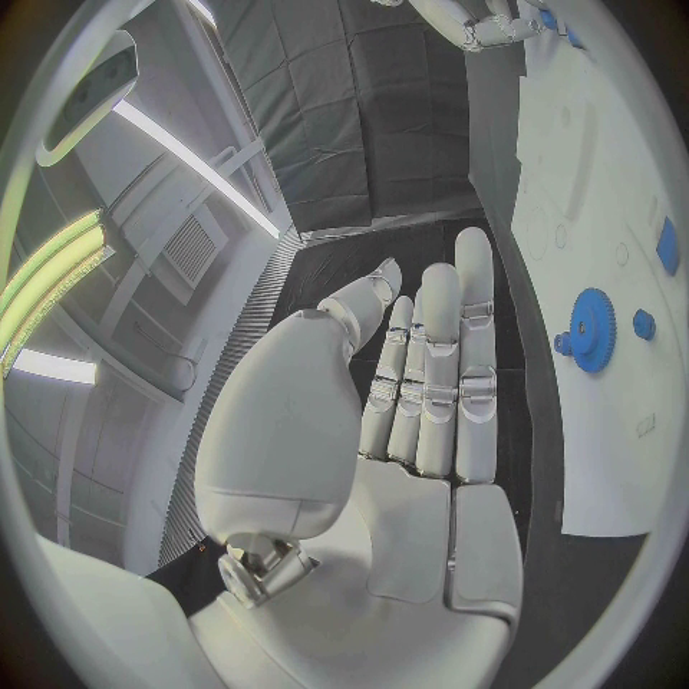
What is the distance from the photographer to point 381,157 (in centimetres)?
80.5

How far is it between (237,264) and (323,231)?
3.352 feet

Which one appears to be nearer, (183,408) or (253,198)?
(183,408)

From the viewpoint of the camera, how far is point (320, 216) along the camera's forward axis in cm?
116.0

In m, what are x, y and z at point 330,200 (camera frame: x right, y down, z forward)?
(-0.104, -0.698, 1.061)

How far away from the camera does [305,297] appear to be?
1.073 meters

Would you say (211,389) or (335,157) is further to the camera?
(211,389)

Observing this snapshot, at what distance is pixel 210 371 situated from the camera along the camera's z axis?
3.907 ft

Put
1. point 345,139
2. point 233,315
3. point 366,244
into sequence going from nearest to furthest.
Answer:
point 345,139 < point 366,244 < point 233,315

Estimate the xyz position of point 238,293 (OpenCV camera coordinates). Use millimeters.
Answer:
(-954, -359, 1540)

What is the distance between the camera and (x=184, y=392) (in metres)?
1.159

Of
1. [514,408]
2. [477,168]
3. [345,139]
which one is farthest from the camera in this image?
[345,139]

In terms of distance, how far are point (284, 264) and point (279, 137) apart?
2.312 feet

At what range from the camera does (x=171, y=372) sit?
1201 mm

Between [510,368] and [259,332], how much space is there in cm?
127.4

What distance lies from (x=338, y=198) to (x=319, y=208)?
14.5 centimetres

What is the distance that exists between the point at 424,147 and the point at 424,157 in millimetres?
44

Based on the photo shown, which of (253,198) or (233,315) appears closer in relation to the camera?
(233,315)

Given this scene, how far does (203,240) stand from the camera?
4.748 feet

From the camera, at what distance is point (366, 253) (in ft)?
3.413

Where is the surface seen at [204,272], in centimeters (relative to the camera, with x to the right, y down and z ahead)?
(-133.6, -54.3, 149.2)

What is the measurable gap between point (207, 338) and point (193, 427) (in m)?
0.587

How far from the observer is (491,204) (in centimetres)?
34.6
